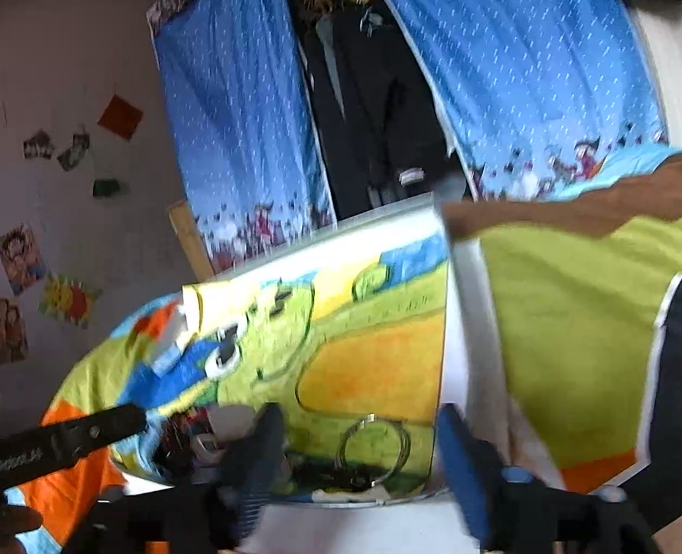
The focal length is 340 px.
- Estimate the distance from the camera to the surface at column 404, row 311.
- approx. 25.1 cm
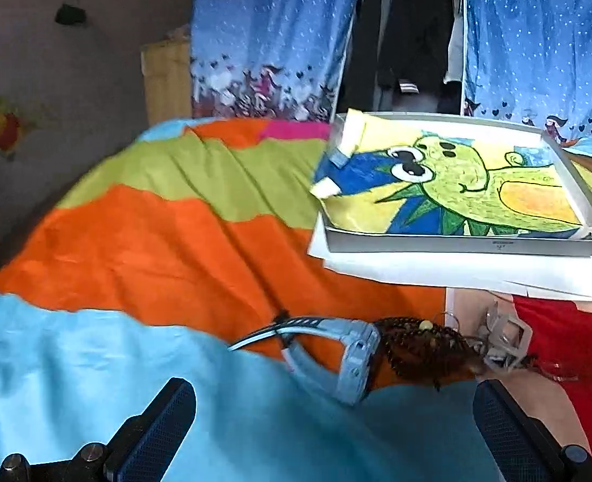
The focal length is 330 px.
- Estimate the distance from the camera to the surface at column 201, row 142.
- approx. 52.7 cm
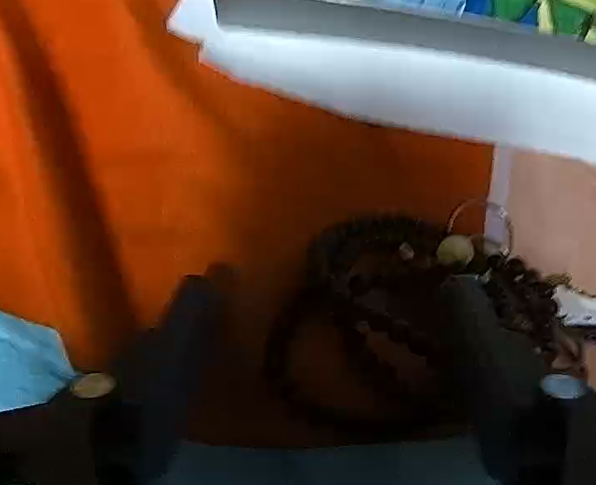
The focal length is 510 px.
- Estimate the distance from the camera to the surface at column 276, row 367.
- approx. 12.6 cm
